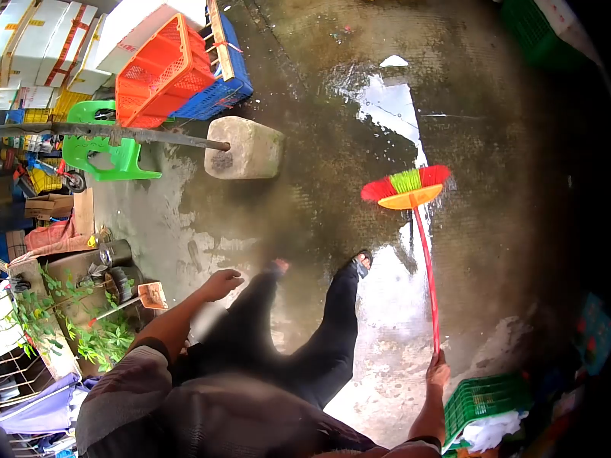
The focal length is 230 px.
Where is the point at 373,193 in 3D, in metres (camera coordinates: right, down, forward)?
(0.309, -0.158, 1.013)

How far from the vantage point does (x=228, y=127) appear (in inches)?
32.61

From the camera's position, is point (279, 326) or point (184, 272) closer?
point (279, 326)

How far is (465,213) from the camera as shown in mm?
914

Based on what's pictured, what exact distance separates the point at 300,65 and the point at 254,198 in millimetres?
768

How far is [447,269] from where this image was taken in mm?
968

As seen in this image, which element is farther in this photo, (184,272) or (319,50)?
(184,272)

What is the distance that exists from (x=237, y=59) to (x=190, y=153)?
654 millimetres

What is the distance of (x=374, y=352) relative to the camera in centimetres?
116.4

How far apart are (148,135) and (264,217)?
0.782 meters

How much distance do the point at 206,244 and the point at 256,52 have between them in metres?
1.211

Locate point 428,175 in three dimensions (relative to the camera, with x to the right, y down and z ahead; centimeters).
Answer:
(54.9, -23.0, 91.8)

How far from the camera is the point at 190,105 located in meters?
0.953

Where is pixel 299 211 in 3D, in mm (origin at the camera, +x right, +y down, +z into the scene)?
(-30, -86, 1159)

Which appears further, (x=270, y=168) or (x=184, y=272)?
(x=184, y=272)

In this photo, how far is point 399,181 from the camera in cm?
97.3

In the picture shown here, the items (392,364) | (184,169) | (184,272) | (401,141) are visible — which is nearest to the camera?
(401,141)

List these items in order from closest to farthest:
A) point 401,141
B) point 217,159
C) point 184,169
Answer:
point 217,159
point 401,141
point 184,169

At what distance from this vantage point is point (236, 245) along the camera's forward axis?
1.309m

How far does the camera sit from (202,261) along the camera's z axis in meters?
1.403

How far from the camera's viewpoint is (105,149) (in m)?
1.217

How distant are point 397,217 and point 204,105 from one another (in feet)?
3.655

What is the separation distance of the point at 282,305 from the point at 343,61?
4.443ft
